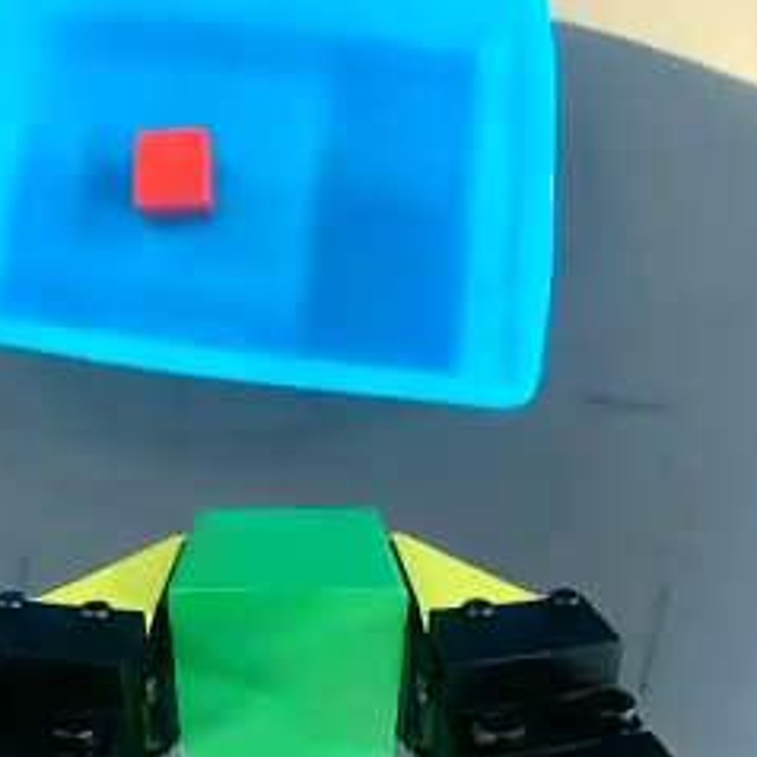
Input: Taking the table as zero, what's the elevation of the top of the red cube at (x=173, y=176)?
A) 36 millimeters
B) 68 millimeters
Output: A
